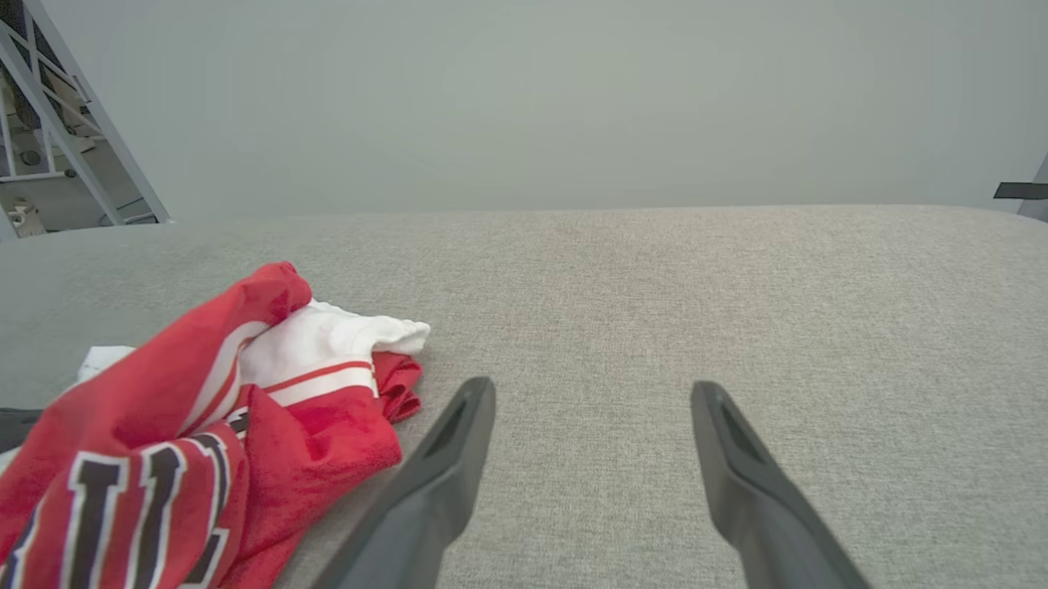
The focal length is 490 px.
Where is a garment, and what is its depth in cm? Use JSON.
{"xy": [108, 564], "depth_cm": 13.2}
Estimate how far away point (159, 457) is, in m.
0.142
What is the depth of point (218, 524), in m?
0.157
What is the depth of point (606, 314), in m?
0.281
